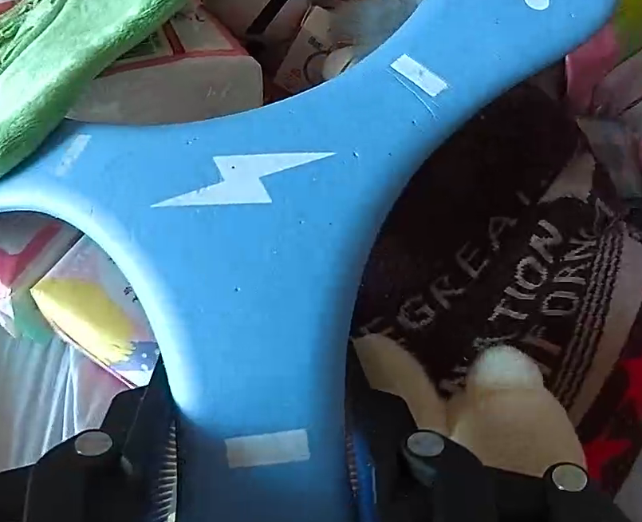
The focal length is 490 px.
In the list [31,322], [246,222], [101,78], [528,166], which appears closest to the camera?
[246,222]

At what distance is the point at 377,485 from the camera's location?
7.6 centimetres

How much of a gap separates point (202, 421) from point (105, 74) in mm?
122

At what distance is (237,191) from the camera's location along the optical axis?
0.376 feet

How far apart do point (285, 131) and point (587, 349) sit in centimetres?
13.2

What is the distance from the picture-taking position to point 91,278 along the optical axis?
161 mm

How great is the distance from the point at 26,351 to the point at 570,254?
242 millimetres

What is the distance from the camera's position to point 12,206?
132mm

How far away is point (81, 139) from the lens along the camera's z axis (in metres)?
0.13

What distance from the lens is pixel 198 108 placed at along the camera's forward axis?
0.16 m

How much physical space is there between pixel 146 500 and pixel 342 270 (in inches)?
2.42

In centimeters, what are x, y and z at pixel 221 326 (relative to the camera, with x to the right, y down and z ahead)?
(-2.1, 1.4, 10.0)

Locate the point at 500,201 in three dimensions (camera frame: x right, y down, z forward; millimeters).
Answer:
(78, -24, 200)

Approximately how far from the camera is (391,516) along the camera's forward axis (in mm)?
71

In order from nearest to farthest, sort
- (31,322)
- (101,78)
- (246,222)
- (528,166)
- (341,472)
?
1. (341,472)
2. (246,222)
3. (101,78)
4. (31,322)
5. (528,166)

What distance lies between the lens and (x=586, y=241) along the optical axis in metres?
0.20

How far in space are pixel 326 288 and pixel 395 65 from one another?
0.221 ft

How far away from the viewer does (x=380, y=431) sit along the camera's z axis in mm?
88

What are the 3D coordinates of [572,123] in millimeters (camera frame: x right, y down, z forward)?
(119, -61, 200)

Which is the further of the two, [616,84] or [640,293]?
[616,84]

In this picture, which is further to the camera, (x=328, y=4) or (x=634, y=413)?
(x=328, y=4)

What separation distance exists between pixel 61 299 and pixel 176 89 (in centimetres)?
8.6

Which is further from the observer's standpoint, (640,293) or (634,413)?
(640,293)
